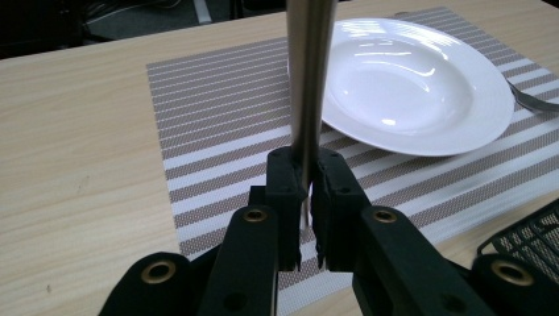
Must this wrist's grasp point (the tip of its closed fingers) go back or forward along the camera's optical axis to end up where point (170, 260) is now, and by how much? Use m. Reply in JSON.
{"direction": "back", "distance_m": 0.052}

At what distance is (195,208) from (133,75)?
0.192 metres

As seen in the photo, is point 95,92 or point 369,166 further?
point 95,92

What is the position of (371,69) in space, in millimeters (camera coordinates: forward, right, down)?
(326, 105, -102)

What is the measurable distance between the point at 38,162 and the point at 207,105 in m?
0.154

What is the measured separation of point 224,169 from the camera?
0.246m

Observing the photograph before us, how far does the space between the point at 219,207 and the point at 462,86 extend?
26.6 centimetres

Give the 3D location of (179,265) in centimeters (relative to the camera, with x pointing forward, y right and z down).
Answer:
(6.0, -2.1, 2.3)

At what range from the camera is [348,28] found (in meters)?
0.331

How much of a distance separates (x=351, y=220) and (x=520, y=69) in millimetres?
405

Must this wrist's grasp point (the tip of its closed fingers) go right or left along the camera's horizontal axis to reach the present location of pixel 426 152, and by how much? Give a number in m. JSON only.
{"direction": "right", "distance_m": 0.102}

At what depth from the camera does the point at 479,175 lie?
24.8cm

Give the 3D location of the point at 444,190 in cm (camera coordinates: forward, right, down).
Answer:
(23.8, 13.8, 2.7)

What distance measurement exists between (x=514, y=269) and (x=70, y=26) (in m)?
1.725

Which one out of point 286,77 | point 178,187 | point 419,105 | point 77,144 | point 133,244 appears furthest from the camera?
point 286,77

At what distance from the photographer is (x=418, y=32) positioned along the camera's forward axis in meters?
0.330

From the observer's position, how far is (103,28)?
5.070 ft

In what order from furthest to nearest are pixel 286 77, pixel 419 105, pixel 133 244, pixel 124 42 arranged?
pixel 124 42
pixel 286 77
pixel 419 105
pixel 133 244

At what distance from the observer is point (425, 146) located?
223 millimetres

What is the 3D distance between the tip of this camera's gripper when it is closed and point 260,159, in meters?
0.141

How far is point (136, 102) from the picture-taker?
29.4 cm

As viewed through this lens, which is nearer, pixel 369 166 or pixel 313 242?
pixel 313 242

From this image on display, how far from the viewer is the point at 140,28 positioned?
1.561 m

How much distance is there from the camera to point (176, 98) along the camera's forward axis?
0.982ft

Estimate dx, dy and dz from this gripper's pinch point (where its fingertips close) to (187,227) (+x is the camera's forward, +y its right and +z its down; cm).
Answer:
(9.9, -7.8, 4.4)

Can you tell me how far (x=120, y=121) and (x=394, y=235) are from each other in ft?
0.930

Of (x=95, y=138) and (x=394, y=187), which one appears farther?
(x=95, y=138)
